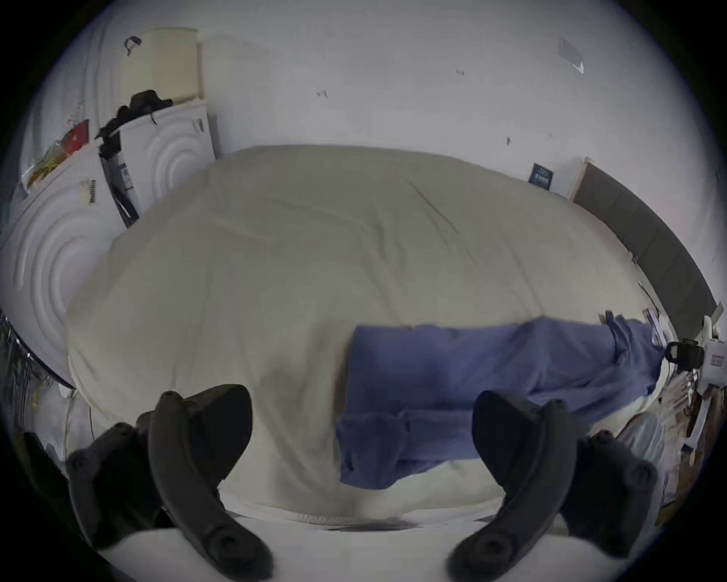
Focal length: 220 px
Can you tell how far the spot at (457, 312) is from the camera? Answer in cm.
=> about 26.7 cm
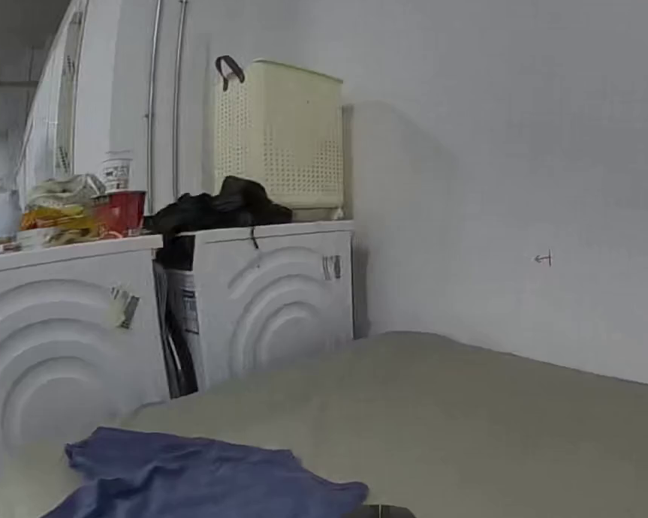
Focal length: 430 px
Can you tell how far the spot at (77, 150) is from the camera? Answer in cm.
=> about 207.0 cm
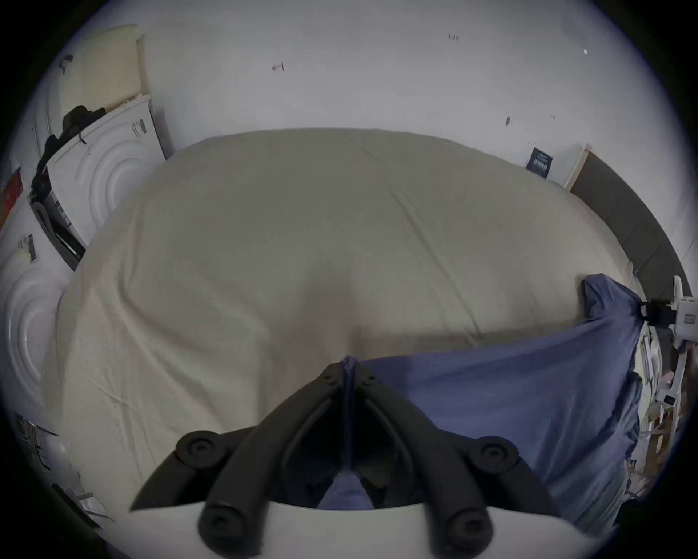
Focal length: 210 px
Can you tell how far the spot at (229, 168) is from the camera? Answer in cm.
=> about 42.4 cm
